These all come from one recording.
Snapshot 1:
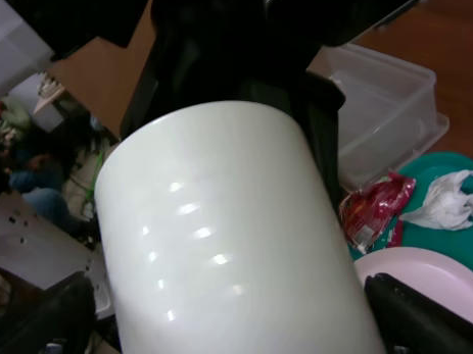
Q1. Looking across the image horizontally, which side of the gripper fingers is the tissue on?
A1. right

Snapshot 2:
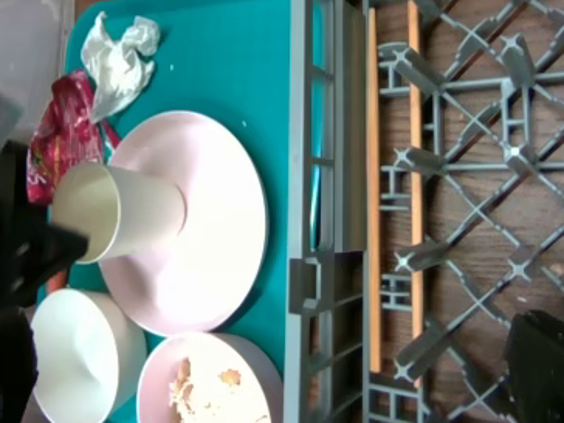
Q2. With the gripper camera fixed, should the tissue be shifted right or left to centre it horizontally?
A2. right

